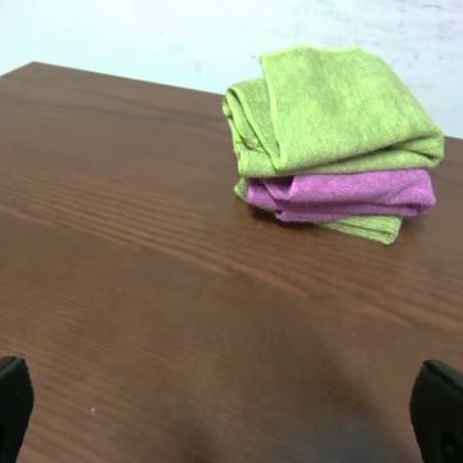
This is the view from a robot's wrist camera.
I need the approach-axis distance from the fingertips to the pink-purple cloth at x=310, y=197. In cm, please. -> 23.0 cm
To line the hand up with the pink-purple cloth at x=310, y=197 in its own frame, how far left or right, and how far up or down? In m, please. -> right by 0.071 m, down by 0.045 m
